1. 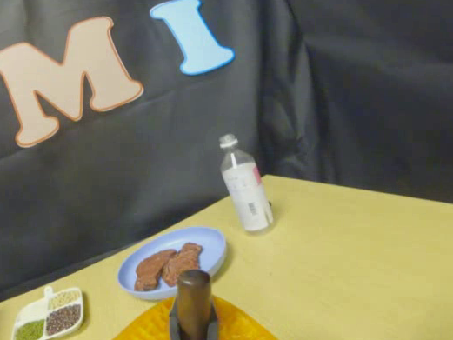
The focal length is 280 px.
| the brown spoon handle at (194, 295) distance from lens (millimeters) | 98 |
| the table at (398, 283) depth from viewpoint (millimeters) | 274 |
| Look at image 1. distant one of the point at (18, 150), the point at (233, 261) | point at (18, 150) |
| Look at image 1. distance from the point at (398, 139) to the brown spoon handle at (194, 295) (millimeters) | 971 |
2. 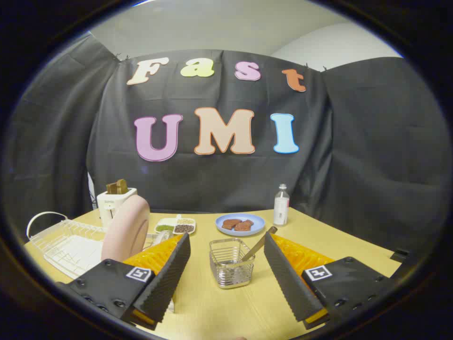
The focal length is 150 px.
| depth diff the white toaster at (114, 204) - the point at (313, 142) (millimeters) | -619 |
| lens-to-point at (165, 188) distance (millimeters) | 845 |
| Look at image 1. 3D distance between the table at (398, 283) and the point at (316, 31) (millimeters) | 992 |
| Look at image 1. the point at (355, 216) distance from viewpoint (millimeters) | 471 |
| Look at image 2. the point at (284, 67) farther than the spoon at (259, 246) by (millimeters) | 781 |
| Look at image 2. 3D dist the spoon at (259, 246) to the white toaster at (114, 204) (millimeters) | 448 |
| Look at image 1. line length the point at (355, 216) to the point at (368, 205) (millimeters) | 46 |
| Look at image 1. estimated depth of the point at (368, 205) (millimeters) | 491 |
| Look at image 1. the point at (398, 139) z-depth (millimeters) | 842 |
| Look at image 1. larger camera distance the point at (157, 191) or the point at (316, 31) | point at (316, 31) |
